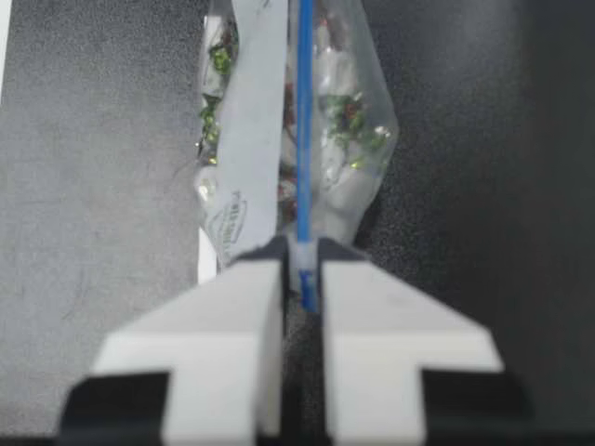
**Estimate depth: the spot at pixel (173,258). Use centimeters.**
28.1 cm

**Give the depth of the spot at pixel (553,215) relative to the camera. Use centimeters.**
30.3 cm

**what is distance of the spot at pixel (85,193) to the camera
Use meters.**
0.282 m

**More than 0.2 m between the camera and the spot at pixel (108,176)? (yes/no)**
Yes

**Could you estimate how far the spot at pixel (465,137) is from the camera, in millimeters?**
306 mm

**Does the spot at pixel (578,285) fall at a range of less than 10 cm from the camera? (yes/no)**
No

